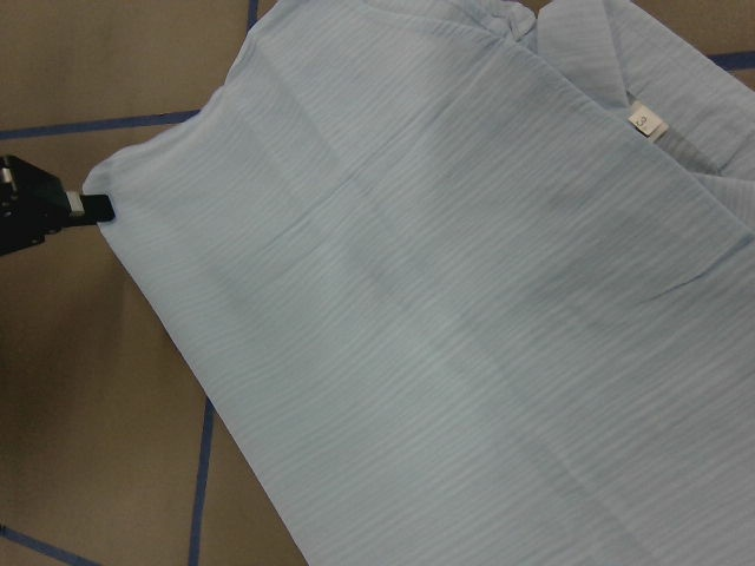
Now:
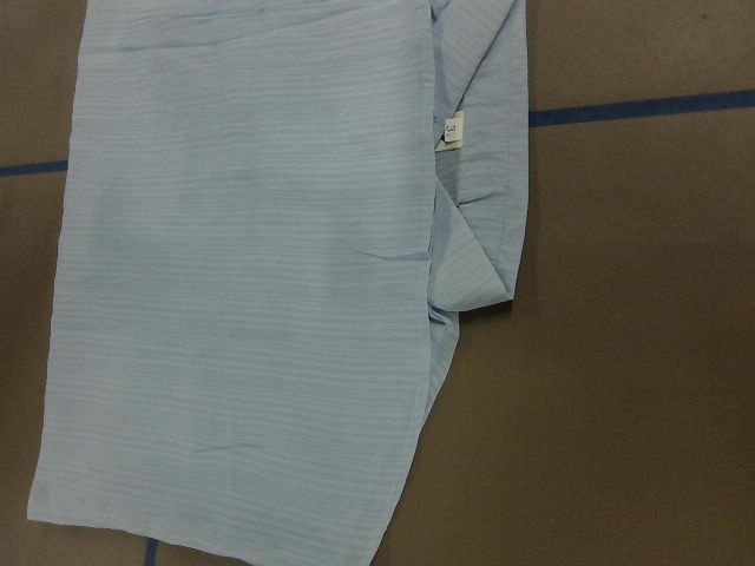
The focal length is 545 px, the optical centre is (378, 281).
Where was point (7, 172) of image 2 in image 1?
[57, 131]
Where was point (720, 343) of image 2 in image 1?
out of view
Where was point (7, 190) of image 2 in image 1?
[57, 149]
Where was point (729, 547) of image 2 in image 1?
out of view
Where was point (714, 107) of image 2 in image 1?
out of view
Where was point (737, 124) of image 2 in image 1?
out of view
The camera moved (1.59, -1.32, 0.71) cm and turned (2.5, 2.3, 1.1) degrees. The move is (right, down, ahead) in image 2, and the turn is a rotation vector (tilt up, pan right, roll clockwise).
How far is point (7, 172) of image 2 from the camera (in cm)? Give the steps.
Match in image 1: (57, 131)
Lens distortion: small
With the camera's turn undone = (57, 131) rotated by (-2.5, -2.3, -1.1) degrees = (28, 159)
Shift in x = 28 - 7 = 21 px
Pixels from centre = 28 - 378 = -350 px
Depth = (focal length * move right - pixels from centre * move ahead) / shift = (545 * 1.59 - (-350) * 0.71) / 21 = (866.55 - (-248.5)) / 21 = 1115.05 / 21 = 53.1 cm
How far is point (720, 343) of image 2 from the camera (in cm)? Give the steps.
Match in image 1: out of view, so can't triangulate
Depth ≈ 28.7 cm
